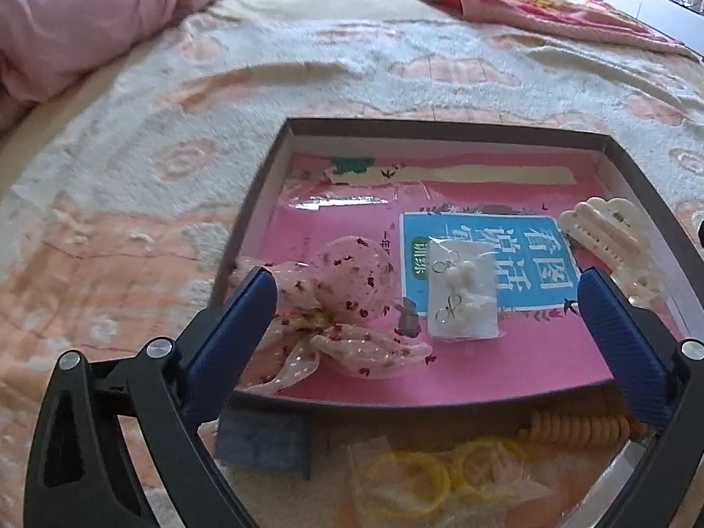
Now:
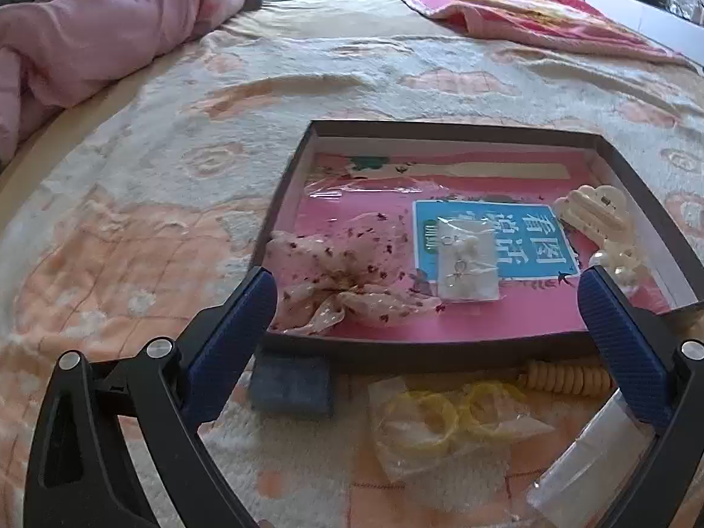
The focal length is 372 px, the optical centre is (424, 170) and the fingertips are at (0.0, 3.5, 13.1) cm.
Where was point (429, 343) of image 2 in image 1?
[416, 406]
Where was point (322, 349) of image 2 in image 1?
[293, 407]
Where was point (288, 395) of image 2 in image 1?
[258, 456]
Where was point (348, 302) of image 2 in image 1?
[324, 347]
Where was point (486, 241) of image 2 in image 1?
[484, 266]
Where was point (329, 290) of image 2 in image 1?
[302, 330]
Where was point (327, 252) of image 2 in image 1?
[298, 287]
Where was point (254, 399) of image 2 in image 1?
[222, 458]
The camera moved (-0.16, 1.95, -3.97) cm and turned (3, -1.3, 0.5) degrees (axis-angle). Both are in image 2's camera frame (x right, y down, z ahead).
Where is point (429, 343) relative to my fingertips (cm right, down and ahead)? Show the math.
Same point in image 1: (416, 406)
Lens distortion: too large to triangulate
Depth ≈ 16.1 cm
Right of the camera ≈ 0.2 cm
Down from the camera ≈ 8.1 cm
From the fingertips = (right, down, depth) − fingertips = (0.2, 8.1, 16.1) − (0.0, 3.5, 13.1) = (0.2, 4.6, 3.0) cm
Between the fingers? no
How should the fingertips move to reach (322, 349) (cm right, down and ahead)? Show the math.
Same point in image 1: (293, 407)
Lens distortion: too large to triangulate
Depth ≈ 16.0 cm
Right of the camera ≈ -4.9 cm
Down from the camera ≈ 8.7 cm
From the fingertips = (right, down, depth) − fingertips = (-4.9, 8.7, 16.0) − (0.0, 3.5, 13.1) = (-4.9, 5.2, 2.9) cm
Between the fingers? no
